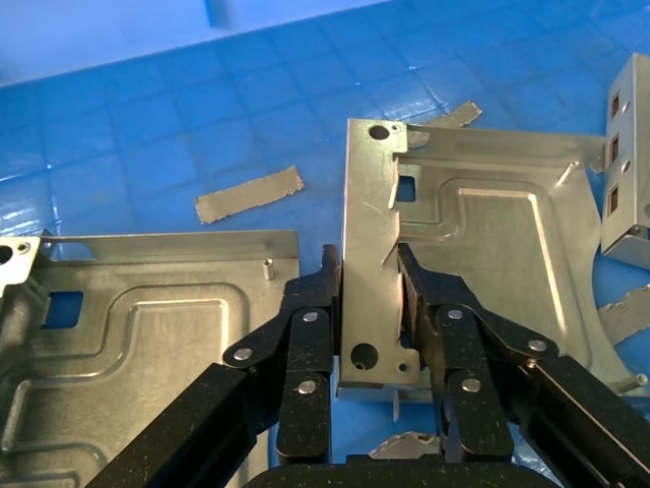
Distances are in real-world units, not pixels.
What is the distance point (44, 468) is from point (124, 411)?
1.43 inches

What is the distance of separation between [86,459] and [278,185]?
17.5 centimetres

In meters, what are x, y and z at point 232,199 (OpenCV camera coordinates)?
(-0.057, -0.027, 0.275)

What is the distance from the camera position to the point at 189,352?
0.706 ft

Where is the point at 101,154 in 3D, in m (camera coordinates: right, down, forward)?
(-0.146, -0.059, 0.292)

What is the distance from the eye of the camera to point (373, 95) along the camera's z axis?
327mm

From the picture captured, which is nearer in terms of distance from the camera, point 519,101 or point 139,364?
point 139,364

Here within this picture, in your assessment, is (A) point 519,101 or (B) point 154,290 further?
(A) point 519,101

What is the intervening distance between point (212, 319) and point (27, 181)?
0.527 feet

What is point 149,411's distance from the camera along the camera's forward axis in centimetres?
20.1

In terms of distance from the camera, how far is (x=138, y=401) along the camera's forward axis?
20.3 centimetres

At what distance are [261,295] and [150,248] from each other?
64 millimetres

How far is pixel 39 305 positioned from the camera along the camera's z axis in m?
0.222

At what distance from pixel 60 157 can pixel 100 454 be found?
0.193 metres

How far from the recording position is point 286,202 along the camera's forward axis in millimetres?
275

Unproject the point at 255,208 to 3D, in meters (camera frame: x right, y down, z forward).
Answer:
(-0.042, -0.021, 0.273)

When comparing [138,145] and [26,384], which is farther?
[138,145]

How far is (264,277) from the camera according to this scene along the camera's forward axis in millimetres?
237

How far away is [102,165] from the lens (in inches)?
11.32

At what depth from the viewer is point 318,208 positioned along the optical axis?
273mm

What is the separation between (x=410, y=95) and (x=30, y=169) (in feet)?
0.862
